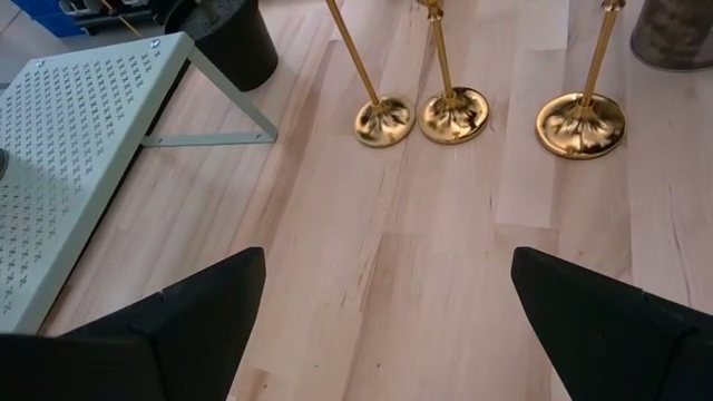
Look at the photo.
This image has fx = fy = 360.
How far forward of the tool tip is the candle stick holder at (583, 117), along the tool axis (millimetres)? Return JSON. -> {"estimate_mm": 202}
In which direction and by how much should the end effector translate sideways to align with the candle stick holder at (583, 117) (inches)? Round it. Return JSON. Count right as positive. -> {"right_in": 7}
